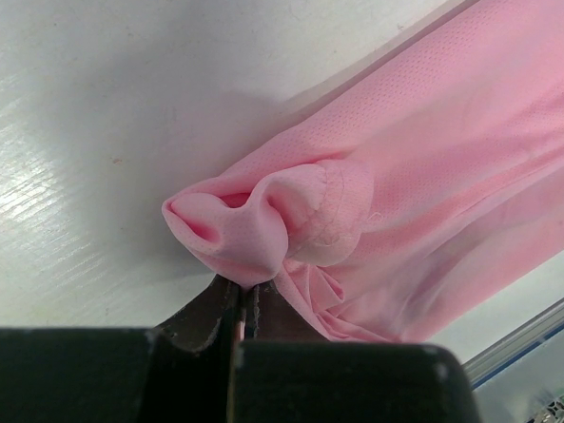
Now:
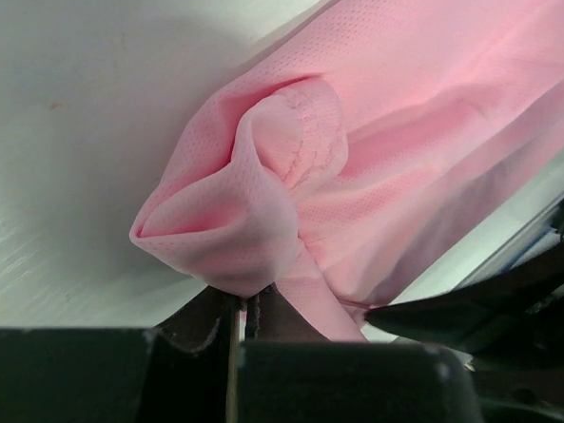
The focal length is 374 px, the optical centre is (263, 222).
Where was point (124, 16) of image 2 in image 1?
[175, 106]
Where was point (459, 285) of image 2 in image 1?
[493, 349]
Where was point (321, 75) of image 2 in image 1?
[338, 151]
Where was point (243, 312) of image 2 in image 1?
on the gripper
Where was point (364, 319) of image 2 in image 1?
hidden
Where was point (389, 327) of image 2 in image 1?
hidden
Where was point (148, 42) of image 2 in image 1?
[192, 124]
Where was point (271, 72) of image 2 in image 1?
[292, 149]
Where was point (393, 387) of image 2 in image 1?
on the gripper
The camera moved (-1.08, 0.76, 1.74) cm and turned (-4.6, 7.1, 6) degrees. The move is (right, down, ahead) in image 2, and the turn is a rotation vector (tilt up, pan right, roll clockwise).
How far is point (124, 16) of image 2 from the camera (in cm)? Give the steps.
In image 1: (175, 106)
Lens distortion: small
Corrected for the turn = (175, 106) rotated by (4.6, -7.1, -6) degrees = (107, 80)
Shift in y = 80 - 16 = 64 px
Pixels from centre = 80 - 222 = -142 px
Depth = (focal length * move down - pixels from centre * move ahead) / shift = (374 * 0.76 - (-142) * 1.74) / 64 = (284.24 - (-247.08)) / 64 = 531.32 / 64 = 8.3 cm
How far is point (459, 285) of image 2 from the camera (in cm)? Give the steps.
In image 1: (493, 349)
Lens distortion: small
Corrected for the turn = (493, 349) rotated by (4.6, -7.1, -6) degrees = (439, 289)
Shift in x = 439 - 459 = -20 px
Pixels from centre = 439 - 263 = 176 px
Depth = (focal length * move right - pixels from centre * move ahead) / shift = (374 * (-1.08) - 176 * 1.74) / (-20) = (-403.92 - 306.24) / (-20) = -710.16 / (-20) = 35.5 cm
